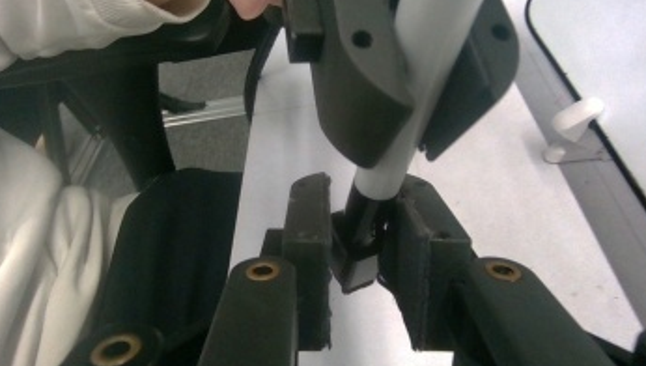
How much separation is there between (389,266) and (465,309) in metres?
0.027

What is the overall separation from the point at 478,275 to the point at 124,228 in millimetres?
310

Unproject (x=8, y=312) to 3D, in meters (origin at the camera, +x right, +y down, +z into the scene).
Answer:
(-0.193, 0.080, 0.246)

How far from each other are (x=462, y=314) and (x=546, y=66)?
264 millimetres

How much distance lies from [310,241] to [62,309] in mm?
276

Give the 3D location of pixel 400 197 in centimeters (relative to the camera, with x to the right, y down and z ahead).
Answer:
(1.7, 0.3, 8.9)

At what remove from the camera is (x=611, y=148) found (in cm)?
18.6

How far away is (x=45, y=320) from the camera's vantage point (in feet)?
0.874

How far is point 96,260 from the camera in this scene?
30.6cm

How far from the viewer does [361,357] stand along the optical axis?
0.181 meters

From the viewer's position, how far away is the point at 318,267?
0.243 ft

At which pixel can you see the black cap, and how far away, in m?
(357,245), 0.096 m

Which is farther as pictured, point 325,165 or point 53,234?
point 53,234

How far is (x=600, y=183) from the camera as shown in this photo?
0.691 feet

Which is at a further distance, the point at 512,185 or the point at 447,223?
the point at 512,185

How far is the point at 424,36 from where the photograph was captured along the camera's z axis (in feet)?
0.214

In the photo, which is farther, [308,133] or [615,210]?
[308,133]

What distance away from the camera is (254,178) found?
26.0 centimetres
